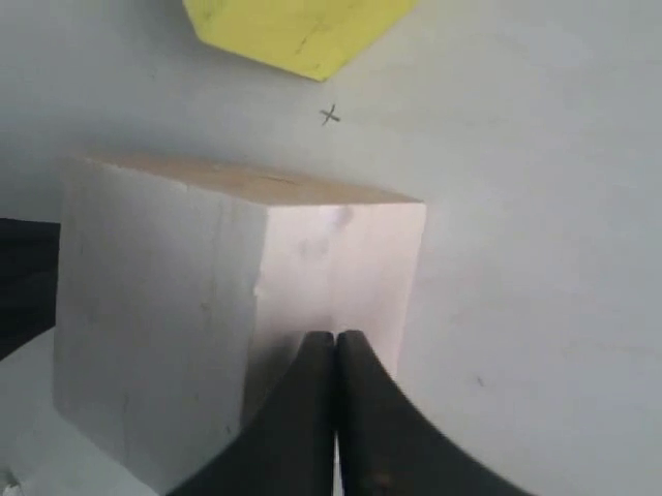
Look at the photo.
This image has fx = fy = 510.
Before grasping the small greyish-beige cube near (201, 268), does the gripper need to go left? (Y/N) Y.
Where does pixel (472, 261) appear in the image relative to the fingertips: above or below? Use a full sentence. Pixel (472, 261) appears above the fingertips in the image.
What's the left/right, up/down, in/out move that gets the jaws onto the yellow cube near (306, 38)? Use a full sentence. The displacement from the fingertips to the yellow cube near (306, 38) in the end-effector frame is 0.8 centimetres to the left, 7.3 centimetres up and 6.8 centimetres forward.
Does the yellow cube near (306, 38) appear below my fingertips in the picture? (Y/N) N.
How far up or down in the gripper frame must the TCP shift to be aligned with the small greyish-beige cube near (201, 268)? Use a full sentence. The up/down offset of the small greyish-beige cube near (201, 268) from the tool axis, in the tool frame, is 2.3 centimetres up.
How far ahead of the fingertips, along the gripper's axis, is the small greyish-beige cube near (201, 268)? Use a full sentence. The approach-axis offset between the TCP and the small greyish-beige cube near (201, 268) is 0.9 centimetres.
